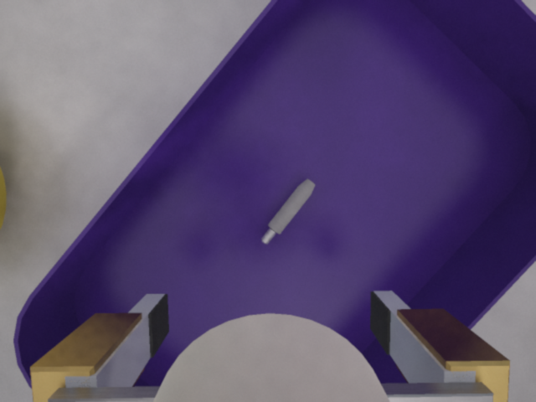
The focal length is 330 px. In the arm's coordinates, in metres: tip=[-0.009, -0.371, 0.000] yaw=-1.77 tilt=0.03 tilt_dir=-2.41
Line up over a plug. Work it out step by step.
Plug: pixel (289, 210)
Going straight down, the gripper lands at: (266, 273)
Gap right in the image ≈ 0.015 m
Gap up in the image ≈ 0.045 m
Image right, in the arm's axes = (cos(yaw), sin(yaw)) = (cos(-1.77), sin(-1.77)) = (-0.198, -0.980)
Image up, in the arm's axes = (-sin(yaw), cos(yaw)) = (0.980, -0.198)
Move = gap right × image right + gap up × image up = 0.015 × (-0.198, -0.980) + 0.045 × (0.980, -0.198) = (0.041, -0.024) m
Goal = tip + move = (-0.009, -0.371) + (0.041, -0.024) = (0.032, -0.395) m
Distance to move = √(0.041² + (-0.024)²) = 0.048 m
Lined up before moving (within 0.02 m)? 0.048 ≥ 0.02, so no
